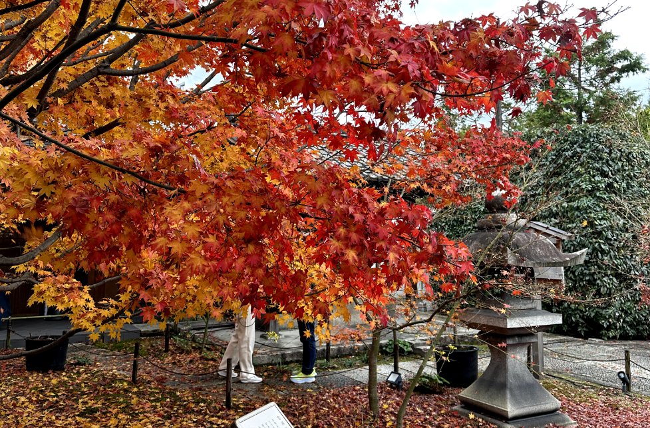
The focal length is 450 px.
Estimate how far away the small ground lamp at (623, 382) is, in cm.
814.8
